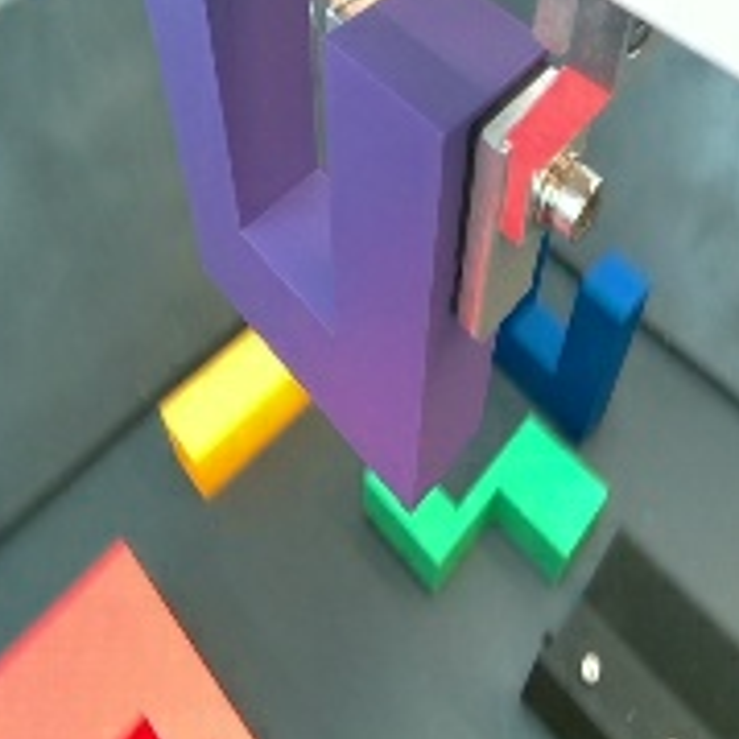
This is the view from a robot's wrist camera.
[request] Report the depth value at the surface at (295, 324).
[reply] 19.4 centimeters
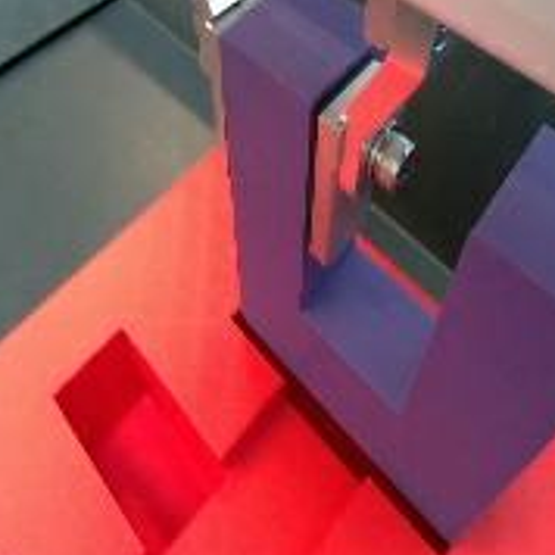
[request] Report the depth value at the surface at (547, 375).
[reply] 10.0 centimeters
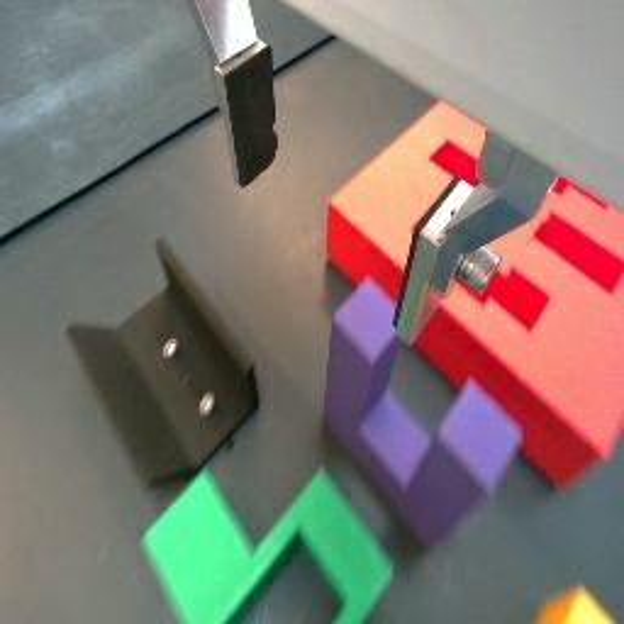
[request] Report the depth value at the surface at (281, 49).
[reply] 50.5 centimeters
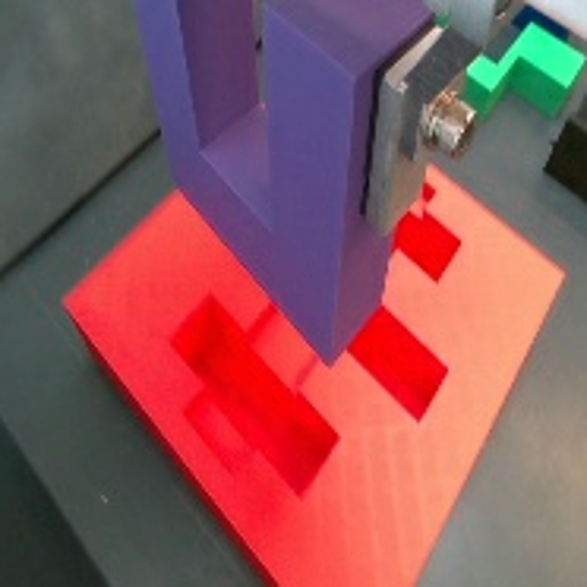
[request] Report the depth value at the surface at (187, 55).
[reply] 17.1 centimeters
